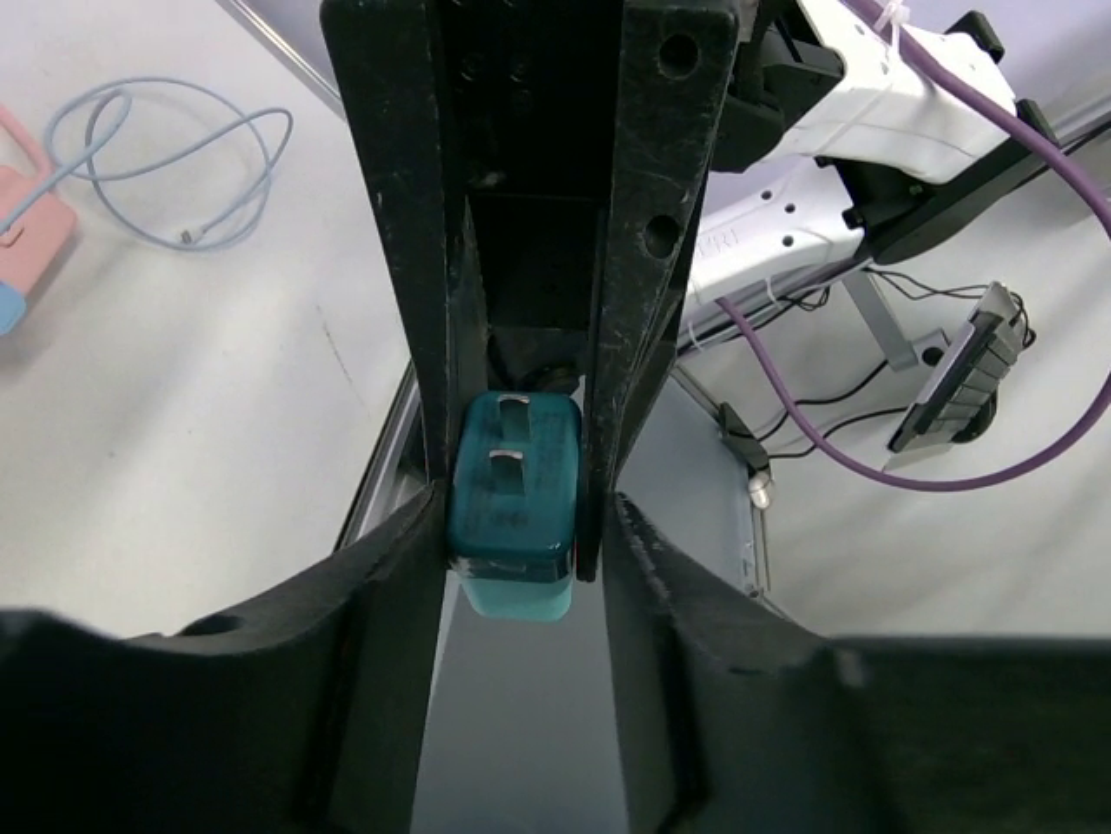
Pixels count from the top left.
<question>To drag the blue charger block at column 511, row 513 away from the long pink power strip, should I pull it leftward in the picture?
A. no
B. yes</question>
<answer>A</answer>
<question>Tap the long pink power strip on its right side, camera view. Does the long pink power strip end up farther or closer, relative to the blue charger block at column 511, row 513?
A. farther
B. closer</question>
<answer>A</answer>
<question>Sliding a ruler held flat across the picture from its top edge downward, which of the blue charger block at column 511, row 513 or the long pink power strip does the ruler reach first?
A. the blue charger block
B. the long pink power strip</question>
<answer>B</answer>
